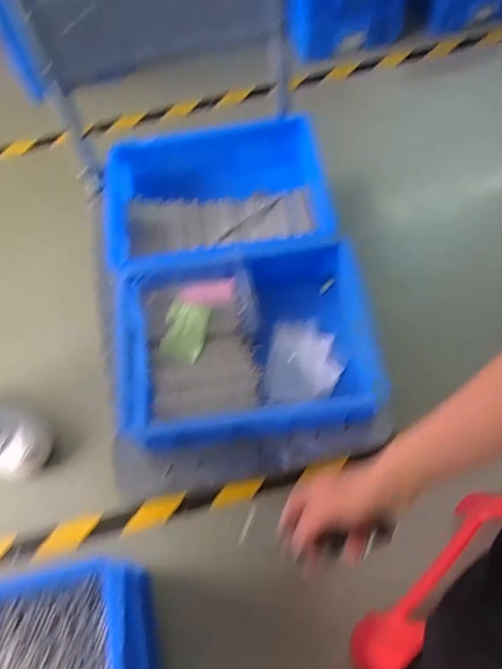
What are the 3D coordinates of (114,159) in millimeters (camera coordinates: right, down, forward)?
(-255, -327, 931)

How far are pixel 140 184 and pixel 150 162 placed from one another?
55 mm

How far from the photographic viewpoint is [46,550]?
2.778 feet

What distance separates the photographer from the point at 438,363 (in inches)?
77.03

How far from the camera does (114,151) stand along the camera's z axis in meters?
0.94

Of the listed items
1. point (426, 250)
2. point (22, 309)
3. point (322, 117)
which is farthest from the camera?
point (426, 250)

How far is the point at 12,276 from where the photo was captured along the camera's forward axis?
3.408ft

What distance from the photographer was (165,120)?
1323 mm

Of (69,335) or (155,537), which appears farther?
(69,335)

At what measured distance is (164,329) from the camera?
2.729 feet

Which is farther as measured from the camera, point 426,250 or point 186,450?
point 426,250

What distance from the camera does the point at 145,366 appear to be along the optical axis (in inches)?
31.77

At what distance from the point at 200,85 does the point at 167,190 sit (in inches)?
15.05

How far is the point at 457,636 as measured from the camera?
0.37 m

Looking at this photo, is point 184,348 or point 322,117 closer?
point 184,348

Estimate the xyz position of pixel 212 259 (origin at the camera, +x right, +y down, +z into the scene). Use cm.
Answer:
(-6.4, -12.5, 83.0)

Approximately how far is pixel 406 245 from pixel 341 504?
1.52 m

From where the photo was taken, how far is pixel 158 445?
0.78 m

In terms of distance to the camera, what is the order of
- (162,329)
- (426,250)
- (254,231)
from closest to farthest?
1. (162,329)
2. (254,231)
3. (426,250)

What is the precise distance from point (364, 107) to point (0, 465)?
1.19 metres

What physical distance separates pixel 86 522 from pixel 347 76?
123.4cm

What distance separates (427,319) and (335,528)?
1764mm

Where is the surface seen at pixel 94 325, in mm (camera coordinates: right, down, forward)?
(-346, -20, 1100)
